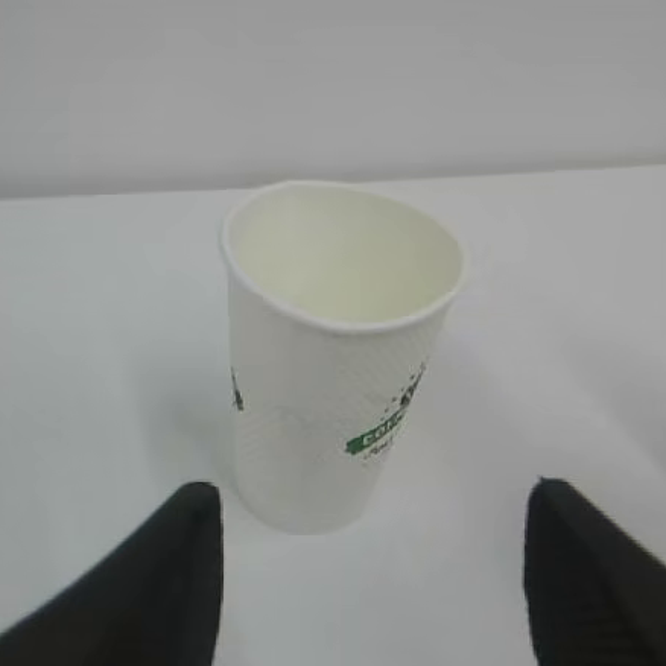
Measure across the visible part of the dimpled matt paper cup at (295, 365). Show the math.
Real size ≈ 12.4 cm
Edge pixels: (242, 494), (367, 192)
Size in the image = √((367 − 242)² + (494 − 192)²) = 327 px
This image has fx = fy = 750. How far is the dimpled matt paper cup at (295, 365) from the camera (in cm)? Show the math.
Depth = focal length × real size / size in the image = 750 × 12.4 / 327 = 28.4 cm
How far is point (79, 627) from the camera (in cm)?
7.8
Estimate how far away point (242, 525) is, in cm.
28.6
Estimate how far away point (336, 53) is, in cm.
50.0
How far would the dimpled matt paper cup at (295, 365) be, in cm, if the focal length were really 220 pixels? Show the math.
Depth = focal length × real size / size in the image = 220 × 12.4 / 327 = 8.3 cm
